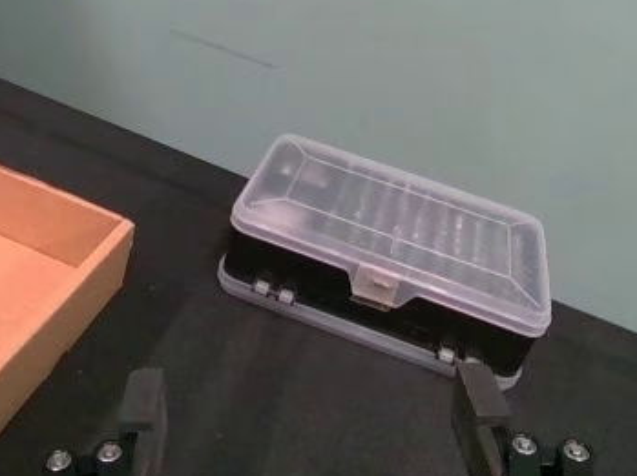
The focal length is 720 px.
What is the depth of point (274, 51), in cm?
70.7
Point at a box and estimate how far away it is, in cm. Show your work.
Pixel: (393, 259)
Edge pixels: (234, 206), (549, 315)
Size in the image = √((549 - 234)² + (315 - 206)²) = 333 px
Real size ≈ 15.3 cm
Distance from the camera = focal length · real size / size in the image = 720 · 15.3 / 333 = 33.1 cm
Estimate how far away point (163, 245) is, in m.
0.38
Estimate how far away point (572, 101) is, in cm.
61.7
